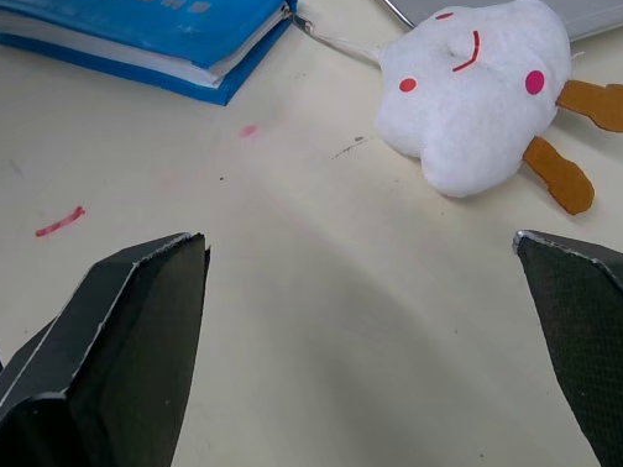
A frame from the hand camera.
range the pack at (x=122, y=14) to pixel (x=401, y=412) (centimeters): 23
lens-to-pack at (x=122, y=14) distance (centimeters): 24
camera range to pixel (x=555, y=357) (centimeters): 9
